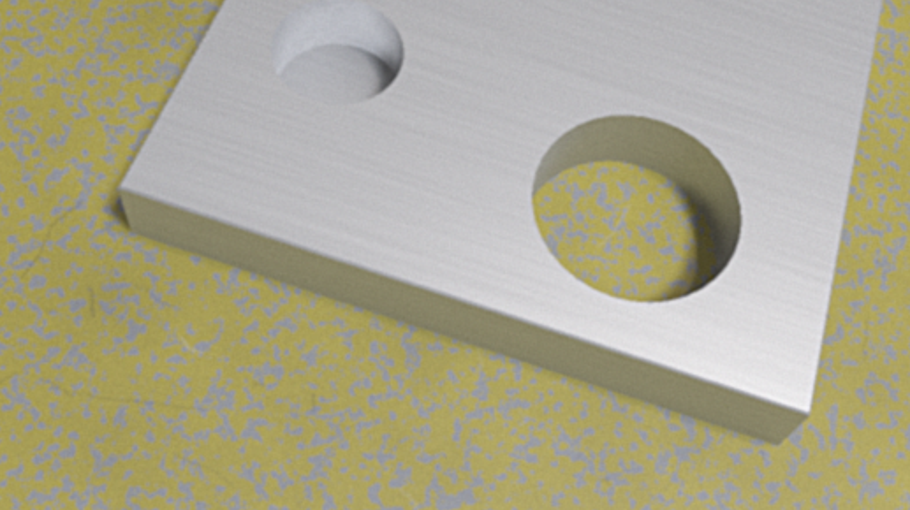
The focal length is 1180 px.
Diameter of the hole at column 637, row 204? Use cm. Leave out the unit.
5
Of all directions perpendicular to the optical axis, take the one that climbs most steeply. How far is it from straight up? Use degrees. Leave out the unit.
63
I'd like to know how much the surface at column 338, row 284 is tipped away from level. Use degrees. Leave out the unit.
90
